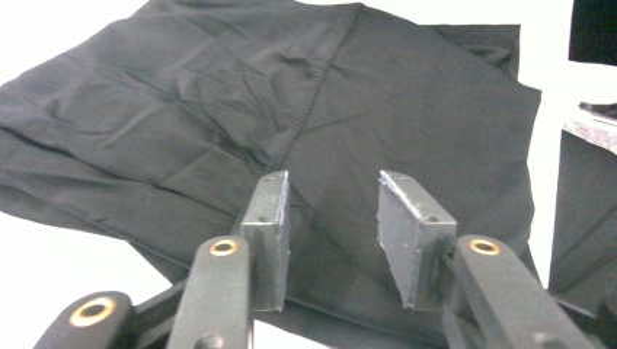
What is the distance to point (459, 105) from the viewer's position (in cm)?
16.6

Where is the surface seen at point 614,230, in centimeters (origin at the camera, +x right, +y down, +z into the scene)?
(19.4, 3.5, 19.8)

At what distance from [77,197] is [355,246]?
0.381ft

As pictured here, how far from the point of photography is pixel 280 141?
5.92 inches

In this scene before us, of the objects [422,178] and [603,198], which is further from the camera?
[603,198]

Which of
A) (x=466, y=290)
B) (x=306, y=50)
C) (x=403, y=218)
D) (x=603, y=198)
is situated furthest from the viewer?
(x=603, y=198)

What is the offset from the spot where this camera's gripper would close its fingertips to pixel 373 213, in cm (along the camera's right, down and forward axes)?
(1.9, 0.9, 2.3)

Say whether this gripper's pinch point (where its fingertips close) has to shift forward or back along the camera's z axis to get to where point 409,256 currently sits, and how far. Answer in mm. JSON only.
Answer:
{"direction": "back", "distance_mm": 36}

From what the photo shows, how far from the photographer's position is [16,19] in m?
0.232

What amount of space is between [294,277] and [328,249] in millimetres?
17

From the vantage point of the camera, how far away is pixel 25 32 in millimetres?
224

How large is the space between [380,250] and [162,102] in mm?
123

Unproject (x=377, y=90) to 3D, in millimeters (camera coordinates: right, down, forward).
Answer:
(37, -45, 168)

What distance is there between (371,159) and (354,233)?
0.132 ft

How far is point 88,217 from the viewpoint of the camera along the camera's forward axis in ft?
0.418

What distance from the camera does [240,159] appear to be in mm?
141

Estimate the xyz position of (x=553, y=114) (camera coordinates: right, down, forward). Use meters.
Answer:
(0.147, -0.037, 0.188)

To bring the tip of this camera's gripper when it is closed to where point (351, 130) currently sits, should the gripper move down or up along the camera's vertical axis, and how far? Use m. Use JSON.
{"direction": "up", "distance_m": 0.030}

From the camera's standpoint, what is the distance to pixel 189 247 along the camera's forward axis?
4.65 inches

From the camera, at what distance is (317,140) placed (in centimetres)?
15.4

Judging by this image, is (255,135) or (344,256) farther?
(255,135)

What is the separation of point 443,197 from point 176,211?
11.7 cm

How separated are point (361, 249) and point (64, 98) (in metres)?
0.156

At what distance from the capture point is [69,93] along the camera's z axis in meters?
0.152

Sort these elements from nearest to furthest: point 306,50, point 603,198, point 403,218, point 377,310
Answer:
point 403,218 < point 377,310 < point 306,50 < point 603,198

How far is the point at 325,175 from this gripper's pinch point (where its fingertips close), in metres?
0.031

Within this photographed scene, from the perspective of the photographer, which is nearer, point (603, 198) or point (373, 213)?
point (373, 213)
